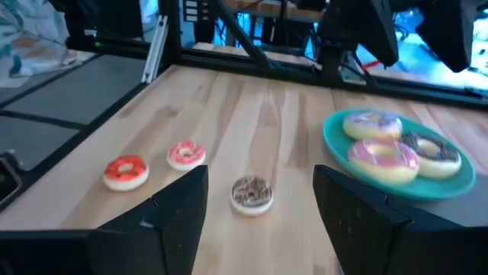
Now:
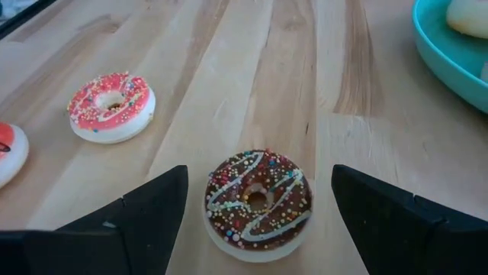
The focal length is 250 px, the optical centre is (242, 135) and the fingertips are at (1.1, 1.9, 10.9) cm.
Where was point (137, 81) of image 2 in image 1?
[198, 145]
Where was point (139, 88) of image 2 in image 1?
[199, 148]
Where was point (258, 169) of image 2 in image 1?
[252, 182]
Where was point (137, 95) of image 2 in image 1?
[199, 151]
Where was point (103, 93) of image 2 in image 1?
[182, 148]
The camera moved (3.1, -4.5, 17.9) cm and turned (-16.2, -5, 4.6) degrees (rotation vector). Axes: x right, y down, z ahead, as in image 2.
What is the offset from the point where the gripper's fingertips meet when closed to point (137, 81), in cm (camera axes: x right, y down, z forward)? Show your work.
Same point in image 1: (198, 145)
Lens distortion: small
Corrected for the turn = (198, 145) rotated by (16.2, 5, -4.6) degrees = (218, 76)
Shift in x = 218 - 137 = 81 px
Pixels from centre = 218 - 242 = -24 px
Depth = (focal length * move right - pixels from centre * move ahead) / shift = (250 * 3.1 - (-24) * 17.9) / 81 = (775 - (-429.6)) / 81 = 1204.6 / 81 = 14.9 cm
Right of the camera = (x - centre x) * depth / focal length = (137 - 242) * 14.9 / 250 = -6.3 cm
Down from the camera = (y - centre y) * depth / focal length = (81 - 135) * 14.9 / 250 = -3.2 cm
From the fingertips = (right, down, depth) - fingertips = (-6.3, -3.2, 14.9) - (1.1, 1.9, 10.9) = (-7.4, -5.1, 4.0) cm
Is that point where the fingertips would close? no
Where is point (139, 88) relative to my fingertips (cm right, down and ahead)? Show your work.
Same point in image 1: (199, 148)
Lens distortion: small
Corrected for the turn = (199, 148) rotated by (16.2, 5, -4.6) degrees = (219, 79)
Shift in x = 219 - 139 = 80 px
Pixels from centre = 219 - 242 = -23 px
Depth = (focal length * move right - pixels from centre * move ahead) / shift = (250 * 3.1 - (-23) * 17.9) / 80 = (775 - (-411.7)) / 80 = 1186.7 / 80 = 14.8 cm
Right of the camera = (x - centre x) * depth / focal length = (139 - 242) * 14.8 / 250 = -6.1 cm
Down from the camera = (y - centre y) * depth / focal length = (88 - 135) * 14.8 / 250 = -2.8 cm
From the fingertips = (right, down, depth) - fingertips = (-6.1, -2.8, 14.8) - (1.1, 1.9, 10.9) = (-7.2, -4.7, 3.9) cm
Is that point where the fingertips would close? no
